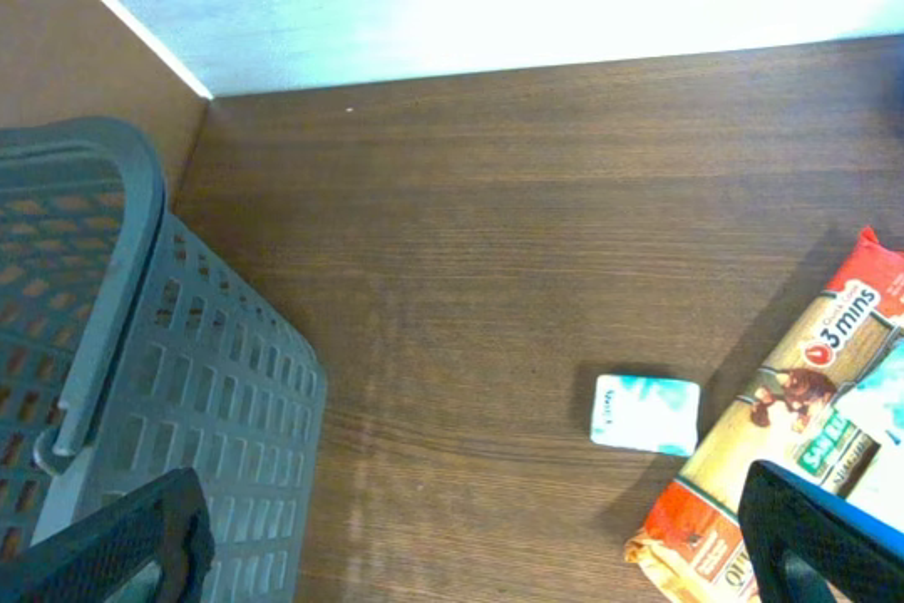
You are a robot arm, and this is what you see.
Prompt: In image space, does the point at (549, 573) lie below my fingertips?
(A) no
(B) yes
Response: B

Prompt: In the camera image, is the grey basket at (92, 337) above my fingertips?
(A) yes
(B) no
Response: A

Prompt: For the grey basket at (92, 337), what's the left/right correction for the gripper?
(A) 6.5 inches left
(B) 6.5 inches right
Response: A

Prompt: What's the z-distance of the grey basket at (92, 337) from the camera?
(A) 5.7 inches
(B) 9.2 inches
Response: B

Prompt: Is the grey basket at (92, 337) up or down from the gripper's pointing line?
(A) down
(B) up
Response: A

